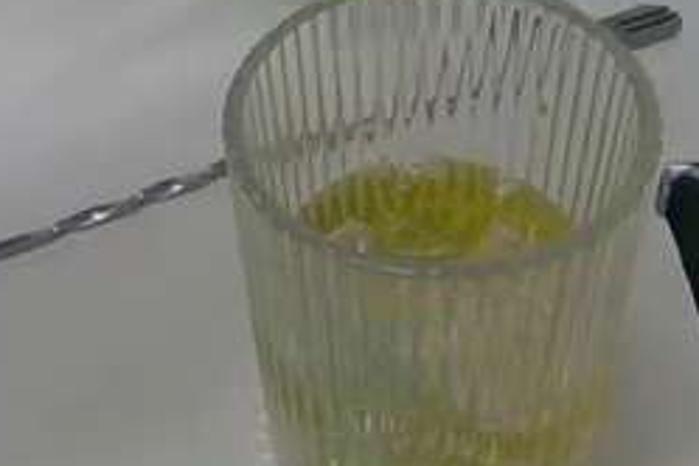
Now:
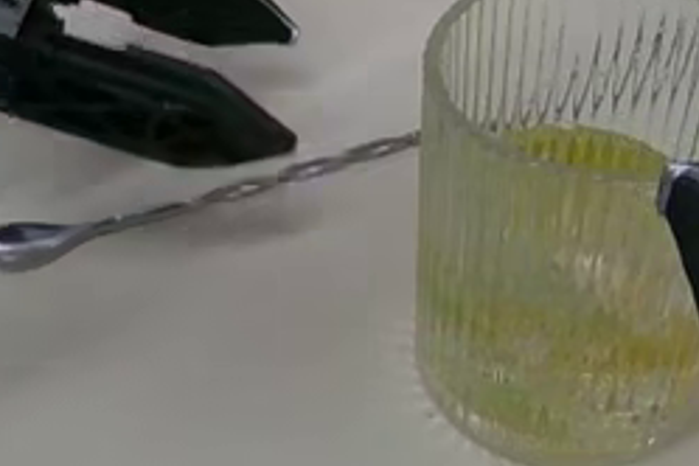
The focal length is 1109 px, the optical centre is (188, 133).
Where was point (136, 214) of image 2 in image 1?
out of view
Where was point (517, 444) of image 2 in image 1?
out of view
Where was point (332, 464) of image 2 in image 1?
out of view
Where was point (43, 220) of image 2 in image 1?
out of view
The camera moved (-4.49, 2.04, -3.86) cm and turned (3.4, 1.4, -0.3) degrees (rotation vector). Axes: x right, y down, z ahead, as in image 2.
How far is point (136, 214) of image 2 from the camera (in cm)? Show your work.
Same point in image 1: out of view, so can't triangulate
Depth by eye ≈ 31.7 cm
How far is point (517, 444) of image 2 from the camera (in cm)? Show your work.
Same point in image 1: out of view, so can't triangulate
Depth by eye ≈ 25.2 cm
